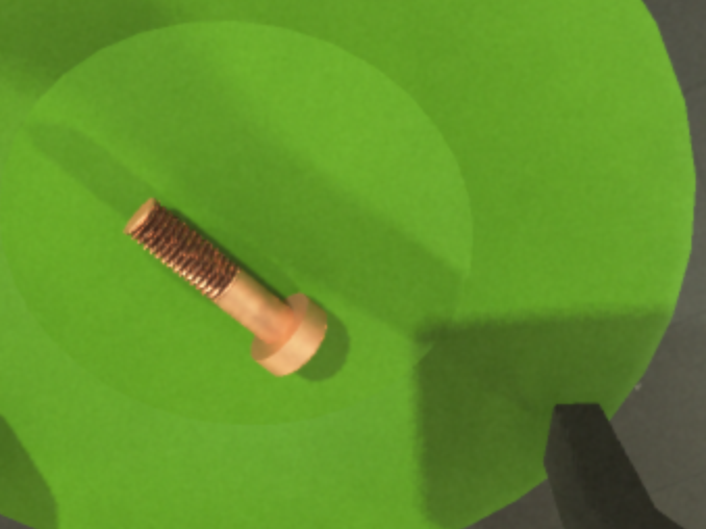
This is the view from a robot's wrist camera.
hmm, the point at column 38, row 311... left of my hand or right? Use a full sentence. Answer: Horizontally, the point at column 38, row 311 is offset from the gripper to the left.
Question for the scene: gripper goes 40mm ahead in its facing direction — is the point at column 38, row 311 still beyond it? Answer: no
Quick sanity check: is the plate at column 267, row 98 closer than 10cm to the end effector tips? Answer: yes
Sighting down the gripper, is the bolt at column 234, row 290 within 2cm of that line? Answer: no
